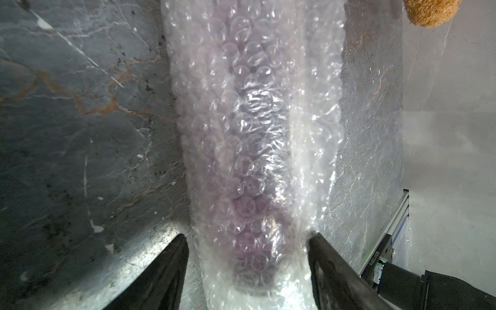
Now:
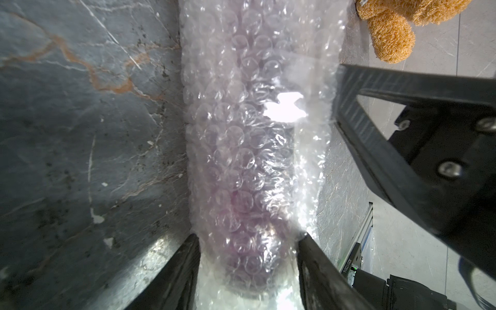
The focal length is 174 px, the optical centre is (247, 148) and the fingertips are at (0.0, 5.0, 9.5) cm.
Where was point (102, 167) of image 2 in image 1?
[96, 183]
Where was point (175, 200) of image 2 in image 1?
[170, 206]
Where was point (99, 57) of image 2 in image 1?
[82, 83]
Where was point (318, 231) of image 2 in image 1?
[335, 225]
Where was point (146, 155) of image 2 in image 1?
[137, 168]
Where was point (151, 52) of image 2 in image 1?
[132, 68]
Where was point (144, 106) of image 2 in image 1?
[130, 122]
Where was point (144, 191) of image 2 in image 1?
[139, 201]
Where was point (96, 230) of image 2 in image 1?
[97, 238]
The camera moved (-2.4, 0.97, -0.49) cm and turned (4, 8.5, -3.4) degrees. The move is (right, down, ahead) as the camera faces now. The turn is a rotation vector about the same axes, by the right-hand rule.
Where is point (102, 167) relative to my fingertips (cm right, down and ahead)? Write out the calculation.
Match in image 1: (96, 183)
Lens distortion: small
Without the rotation = (96, 183) rotated by (-4, -8.5, 3.4) degrees = (38, 191)
Shift in x = 38 - 102 = -64 px
Pixels from centre = 38 - 247 = -209 px
Depth = (focal length * move right - pixels from centre * move ahead) / shift = (174 * (-2.4) - (-209) * (-0.49)) / (-64) = (-417.6 - 102.41) / (-64) = -520.01 / (-64) = 8.1 cm
Right of the camera = (x - centre x) * depth / focal length = (102 - 247) * 8.1 / 174 = -6.8 cm
Down from the camera = (y - centre y) * depth / focal length = (167 - 148) * 8.1 / 174 = 0.9 cm
Offset = (right, down, depth) - fingertips = (-6.8, 0.9, 8.1) - (0.0, 5.0, 9.5) = (-6.8, -4.1, -1.4) cm
Between the fingers? no
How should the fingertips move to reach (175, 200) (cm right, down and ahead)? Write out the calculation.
Match in image 1: (170, 206)
Lens distortion: small
Without the rotation = (170, 206) rotated by (-4, -8.5, 3.4) degrees = (130, 219)
Shift in x = 130 - 175 = -45 px
Pixels from centre = 130 - 247 = -117 px
Depth = (focal length * move right - pixels from centre * move ahead) / shift = (174 * (-2.4) - (-117) * (-0.49)) / (-45) = (-417.6 - 57.33) / (-45) = -474.93 / (-45) = 10.6 cm
Right of the camera ≈ -4.4 cm
Down from the camera ≈ 2.9 cm
Offset = (right, down, depth) - fingertips = (-4.4, 2.9, 10.6) - (0.0, 5.0, 9.5) = (-4.4, -2.1, 1.1) cm
Between the fingers? no
